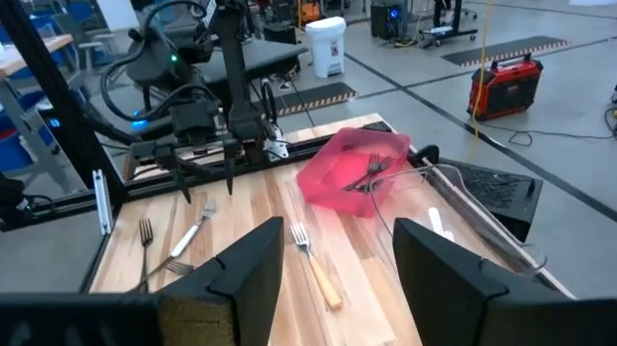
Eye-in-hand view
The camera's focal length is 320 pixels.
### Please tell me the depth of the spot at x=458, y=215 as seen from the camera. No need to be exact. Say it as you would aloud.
Sixty-three centimetres

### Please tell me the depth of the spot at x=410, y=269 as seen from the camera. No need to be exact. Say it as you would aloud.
Nine centimetres

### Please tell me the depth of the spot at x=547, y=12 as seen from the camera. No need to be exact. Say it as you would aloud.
Five hundred one centimetres

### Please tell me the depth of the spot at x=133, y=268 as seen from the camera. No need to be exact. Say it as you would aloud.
Sixty-three centimetres

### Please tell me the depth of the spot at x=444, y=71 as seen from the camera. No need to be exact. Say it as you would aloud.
Three hundred sixty-five centimetres

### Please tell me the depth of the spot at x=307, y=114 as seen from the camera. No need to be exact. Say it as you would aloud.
Three hundred seventeen centimetres

